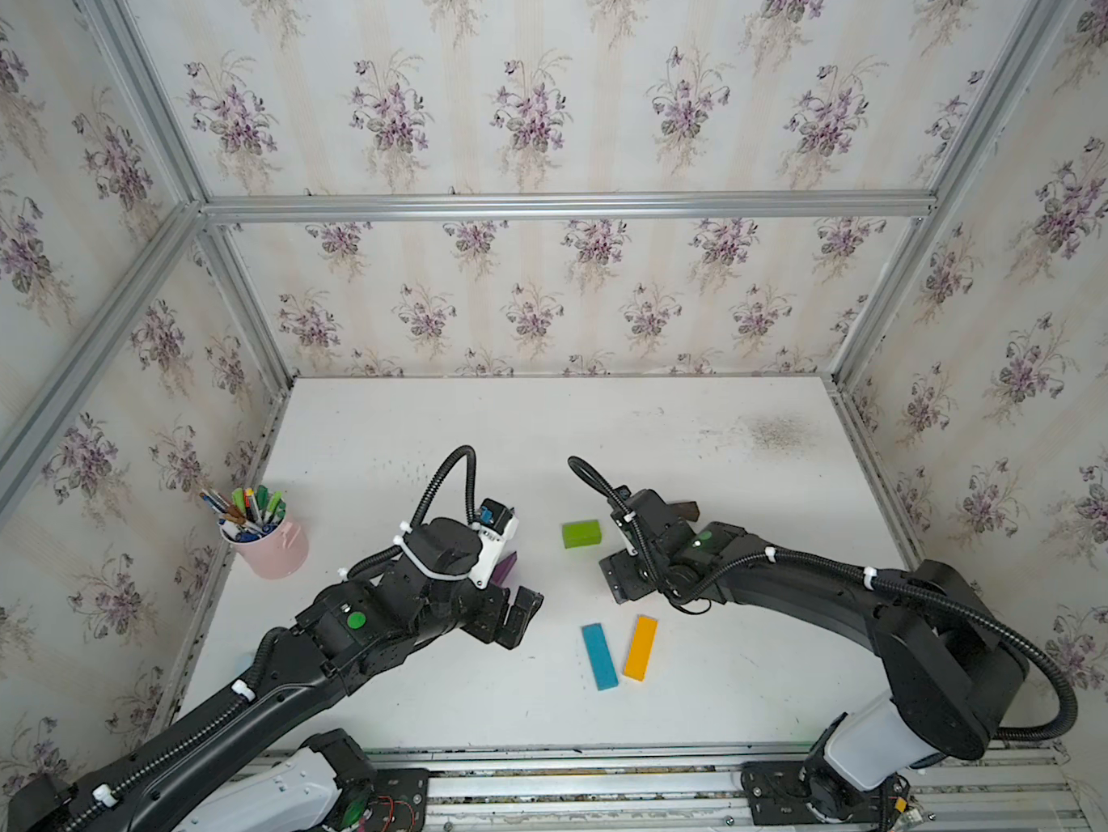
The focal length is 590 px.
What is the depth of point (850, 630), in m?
0.509
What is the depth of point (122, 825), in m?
0.393
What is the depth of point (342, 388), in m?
1.224
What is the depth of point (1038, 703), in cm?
80.7
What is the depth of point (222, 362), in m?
1.059
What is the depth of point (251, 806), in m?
0.541
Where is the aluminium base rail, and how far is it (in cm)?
(630, 817), 73.7 cm
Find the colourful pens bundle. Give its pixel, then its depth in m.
(254, 514), 0.901 m
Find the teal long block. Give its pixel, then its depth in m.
(594, 638), 0.873 m
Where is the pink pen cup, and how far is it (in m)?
(281, 553), 0.881 m
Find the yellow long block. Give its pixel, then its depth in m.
(640, 650), 0.875 m
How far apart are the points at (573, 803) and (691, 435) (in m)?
0.652
